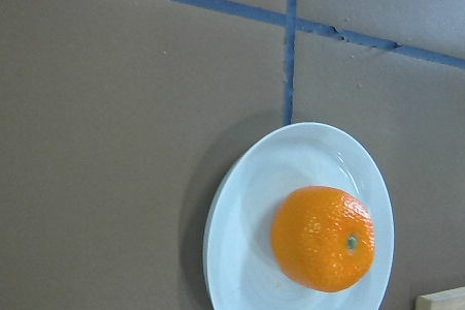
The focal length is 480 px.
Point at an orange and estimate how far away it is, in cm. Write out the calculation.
Pixel: (323, 235)
Endpoints: (322, 187), (322, 290)
Apparent size = 290 - 187 = 103 px
Real size ≈ 7.2 cm
Distance from the camera = focal length × real size / apparent size = 480 × 7.2 / 103 = 33.6 cm
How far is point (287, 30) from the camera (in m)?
0.377
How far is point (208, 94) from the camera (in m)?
0.340
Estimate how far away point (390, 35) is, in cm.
44.0
